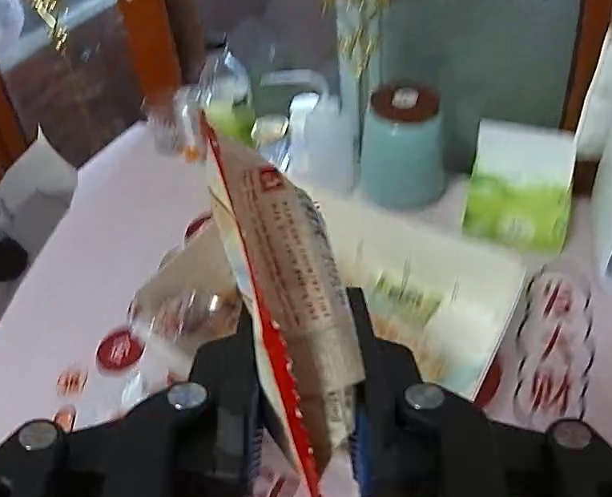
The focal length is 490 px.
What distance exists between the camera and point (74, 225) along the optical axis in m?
0.66

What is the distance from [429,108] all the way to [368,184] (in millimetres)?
134

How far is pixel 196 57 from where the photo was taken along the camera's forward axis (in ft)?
2.36

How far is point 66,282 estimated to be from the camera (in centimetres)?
57.9

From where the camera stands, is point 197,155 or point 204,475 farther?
point 197,155

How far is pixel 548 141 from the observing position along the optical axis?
0.52m

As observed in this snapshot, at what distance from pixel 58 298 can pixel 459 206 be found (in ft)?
1.73

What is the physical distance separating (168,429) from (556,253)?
56.6 centimetres

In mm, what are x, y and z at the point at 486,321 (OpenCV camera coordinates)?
(187, 81, 484)

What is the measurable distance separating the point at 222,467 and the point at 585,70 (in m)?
0.61

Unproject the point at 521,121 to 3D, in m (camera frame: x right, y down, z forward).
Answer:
(0.295, -0.165, 0.606)

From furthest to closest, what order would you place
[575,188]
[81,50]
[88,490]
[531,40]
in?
[81,50] → [575,188] → [531,40] → [88,490]

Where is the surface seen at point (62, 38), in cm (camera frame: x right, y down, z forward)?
(-50.1, -41.2, 84.2)

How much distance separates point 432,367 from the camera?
421mm

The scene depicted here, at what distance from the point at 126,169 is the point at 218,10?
29.0 cm

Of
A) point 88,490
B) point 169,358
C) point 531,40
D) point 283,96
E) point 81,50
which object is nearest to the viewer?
point 88,490

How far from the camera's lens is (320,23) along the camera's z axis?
60.9 centimetres

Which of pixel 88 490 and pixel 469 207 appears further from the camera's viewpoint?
pixel 469 207

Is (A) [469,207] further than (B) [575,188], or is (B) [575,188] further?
(B) [575,188]

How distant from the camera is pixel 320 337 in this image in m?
0.09

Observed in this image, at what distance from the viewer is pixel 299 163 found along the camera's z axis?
67.6 cm

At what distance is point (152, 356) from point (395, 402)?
46.1 cm

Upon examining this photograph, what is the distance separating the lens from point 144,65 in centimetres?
74.0
